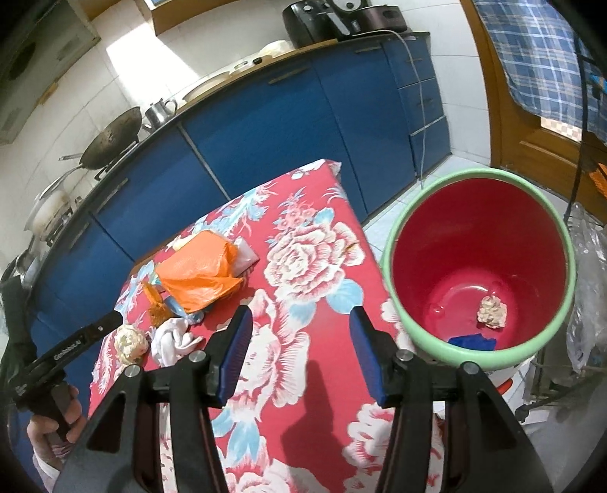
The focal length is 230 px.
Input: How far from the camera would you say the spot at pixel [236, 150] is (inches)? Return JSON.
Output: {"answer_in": 25.3}
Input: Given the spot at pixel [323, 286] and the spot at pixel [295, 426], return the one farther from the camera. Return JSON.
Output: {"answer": "spot at pixel [323, 286]"}
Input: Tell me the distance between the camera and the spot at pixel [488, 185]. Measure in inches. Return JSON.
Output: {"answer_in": 9.1}
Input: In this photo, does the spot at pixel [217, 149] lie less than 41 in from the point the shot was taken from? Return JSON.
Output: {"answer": true}
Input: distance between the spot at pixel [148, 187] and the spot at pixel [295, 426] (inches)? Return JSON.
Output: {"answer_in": 27.2}
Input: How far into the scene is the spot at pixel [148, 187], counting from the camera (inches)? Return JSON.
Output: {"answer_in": 22.0}
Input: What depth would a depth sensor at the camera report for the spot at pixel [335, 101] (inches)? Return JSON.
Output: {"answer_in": 27.5}
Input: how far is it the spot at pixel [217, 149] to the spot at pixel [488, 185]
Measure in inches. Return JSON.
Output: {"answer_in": 26.2}
